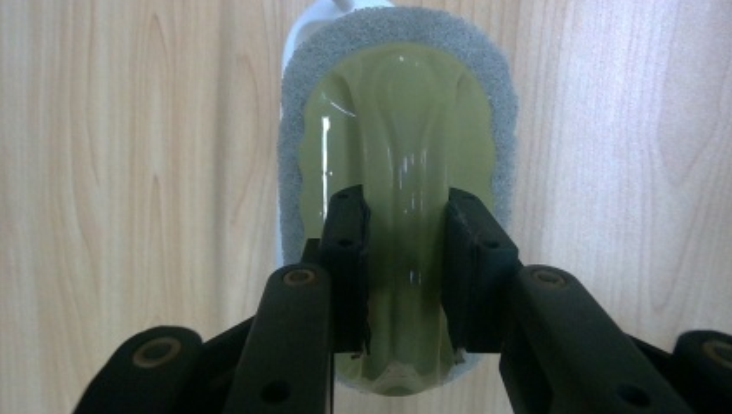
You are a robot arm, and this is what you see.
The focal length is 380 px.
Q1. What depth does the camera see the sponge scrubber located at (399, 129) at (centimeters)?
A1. 9.4 cm

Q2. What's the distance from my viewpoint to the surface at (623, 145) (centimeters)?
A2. 17.3 cm

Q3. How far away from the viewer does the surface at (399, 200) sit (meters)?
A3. 0.093 m

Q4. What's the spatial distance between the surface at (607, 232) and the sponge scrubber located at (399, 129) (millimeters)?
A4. 140 mm

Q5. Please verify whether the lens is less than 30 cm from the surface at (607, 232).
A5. yep

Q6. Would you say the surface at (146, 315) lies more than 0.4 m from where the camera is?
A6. nope

